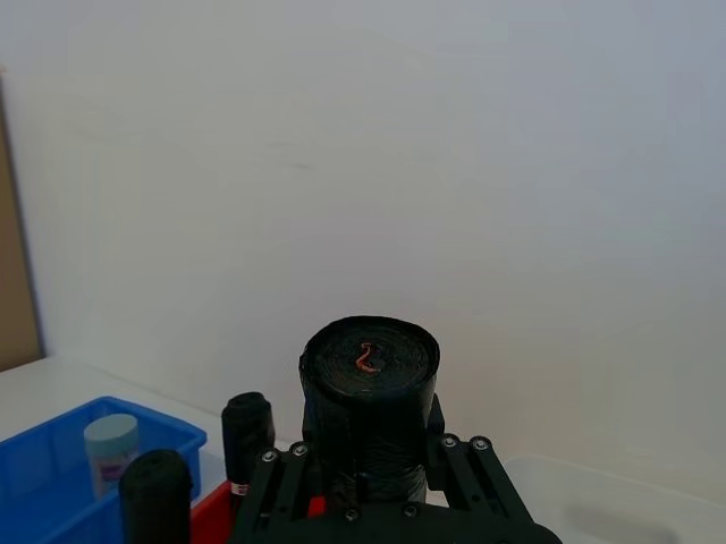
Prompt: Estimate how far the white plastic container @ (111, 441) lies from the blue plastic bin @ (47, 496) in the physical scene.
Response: 11.9 centimeters

